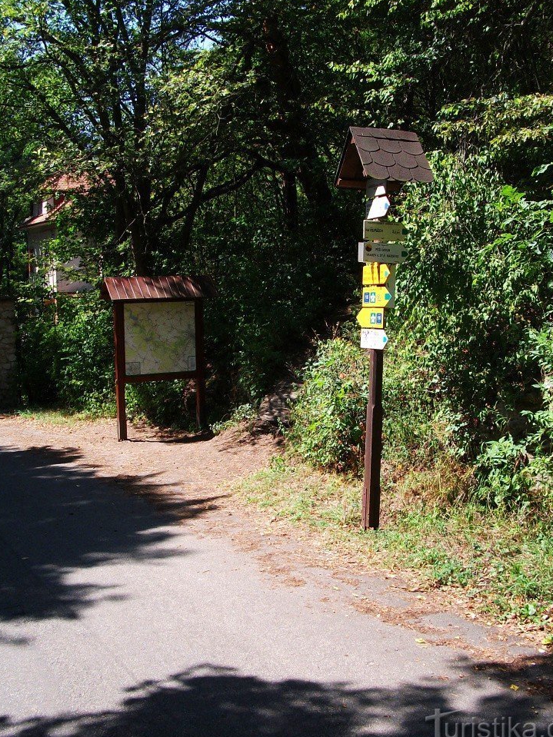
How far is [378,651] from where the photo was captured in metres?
4.52

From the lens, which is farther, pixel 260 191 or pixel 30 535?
pixel 260 191

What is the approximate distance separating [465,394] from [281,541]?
2.39m

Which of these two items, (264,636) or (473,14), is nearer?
(264,636)

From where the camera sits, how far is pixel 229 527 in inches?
295

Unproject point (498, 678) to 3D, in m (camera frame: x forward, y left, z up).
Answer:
(4.13, -1.26, -1.76)

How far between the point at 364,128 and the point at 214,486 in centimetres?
477

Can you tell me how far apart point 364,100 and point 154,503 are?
26.5 ft

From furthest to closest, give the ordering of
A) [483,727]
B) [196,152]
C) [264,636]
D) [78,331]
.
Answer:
1. [78,331]
2. [196,152]
3. [264,636]
4. [483,727]

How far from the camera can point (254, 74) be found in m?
13.2

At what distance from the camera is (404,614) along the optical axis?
5.11m

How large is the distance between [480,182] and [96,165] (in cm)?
791

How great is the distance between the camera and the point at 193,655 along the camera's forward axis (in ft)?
15.0

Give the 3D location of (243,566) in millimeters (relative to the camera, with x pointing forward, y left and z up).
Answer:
(6247, 281, -1693)

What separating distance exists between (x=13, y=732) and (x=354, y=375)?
5.93 metres

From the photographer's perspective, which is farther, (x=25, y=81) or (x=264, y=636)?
(x=25, y=81)

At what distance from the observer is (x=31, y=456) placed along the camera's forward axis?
11.9 meters

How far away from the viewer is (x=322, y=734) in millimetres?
3604

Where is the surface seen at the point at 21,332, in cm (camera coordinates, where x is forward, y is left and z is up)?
(1833, 633, 89)

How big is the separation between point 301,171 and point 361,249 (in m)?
8.61

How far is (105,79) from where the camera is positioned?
543 inches

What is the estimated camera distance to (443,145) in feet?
37.1

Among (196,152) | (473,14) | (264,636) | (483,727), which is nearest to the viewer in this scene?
(483,727)
